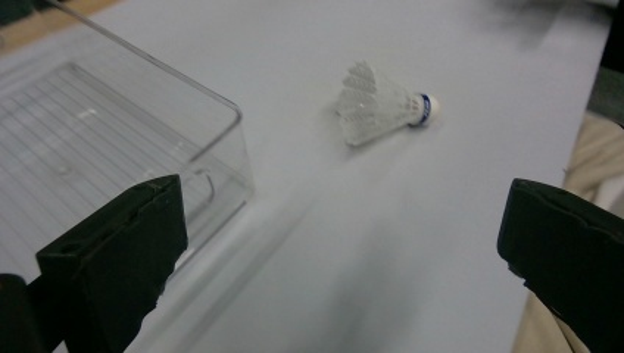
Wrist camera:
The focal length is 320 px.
shuttlecock in view = yep
